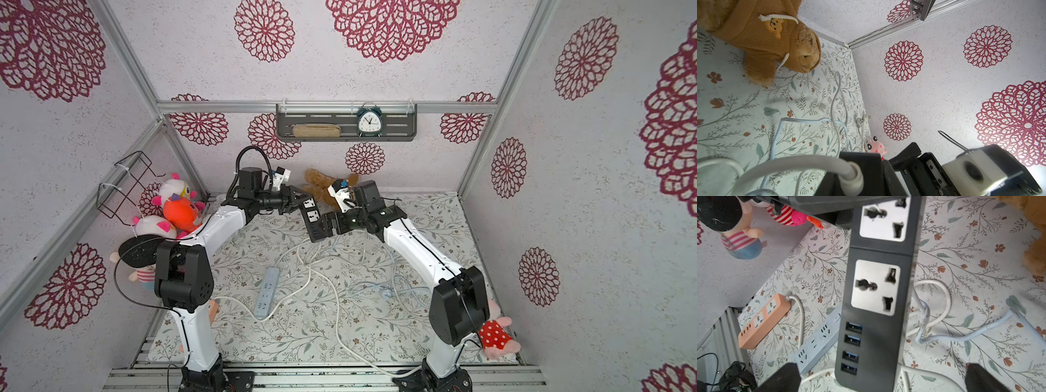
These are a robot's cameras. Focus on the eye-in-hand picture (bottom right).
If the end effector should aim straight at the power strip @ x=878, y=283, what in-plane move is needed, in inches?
left: 0.2, up: 0.9

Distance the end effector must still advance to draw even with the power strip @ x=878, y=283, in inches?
2.0

